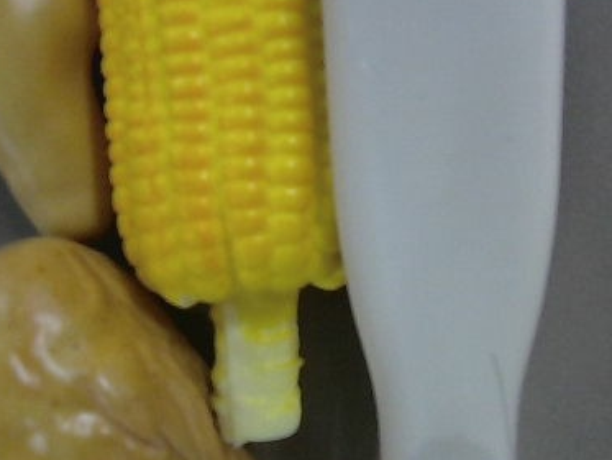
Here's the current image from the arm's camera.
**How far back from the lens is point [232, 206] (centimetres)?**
12.7 cm

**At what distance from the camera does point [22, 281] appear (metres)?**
0.131 m

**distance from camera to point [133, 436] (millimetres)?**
128 mm

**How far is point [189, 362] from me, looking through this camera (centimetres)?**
14.2 cm

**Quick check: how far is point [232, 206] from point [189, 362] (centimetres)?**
3.3 cm

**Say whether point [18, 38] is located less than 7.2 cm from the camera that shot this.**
no

